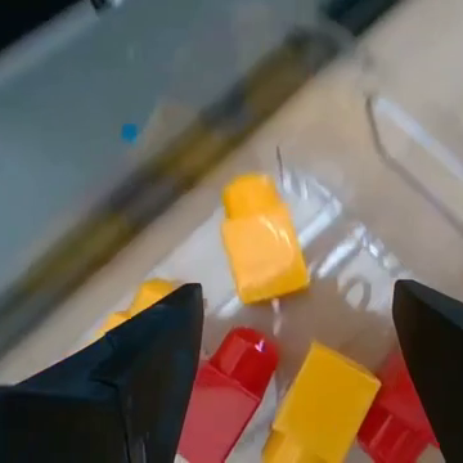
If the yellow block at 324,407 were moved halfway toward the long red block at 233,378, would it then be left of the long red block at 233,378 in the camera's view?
no

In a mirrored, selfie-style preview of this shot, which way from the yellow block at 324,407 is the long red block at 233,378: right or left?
right

